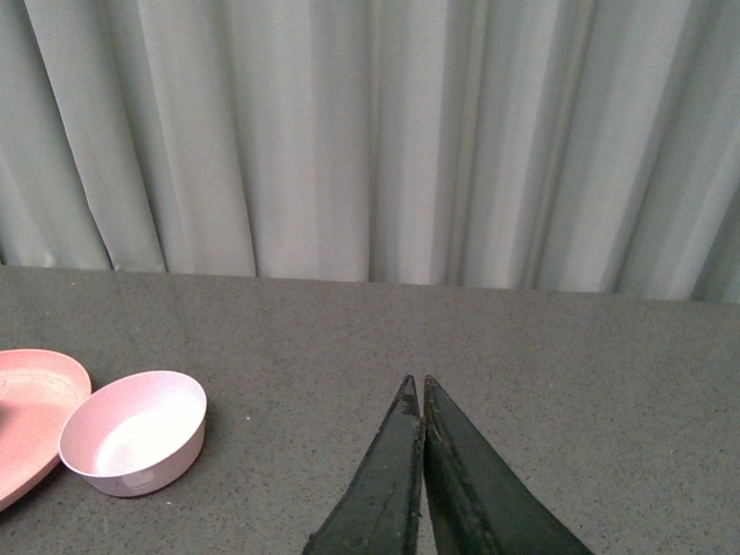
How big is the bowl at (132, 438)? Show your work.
Real size: about 12.2 cm
Edge pixels: (89, 481), (192, 378)
Size in the image = sqrt((192 - 89)^2 + (481 - 378)^2) = 146 px
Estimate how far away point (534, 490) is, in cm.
40.3
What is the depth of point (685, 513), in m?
0.38
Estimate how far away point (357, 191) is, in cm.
64.8
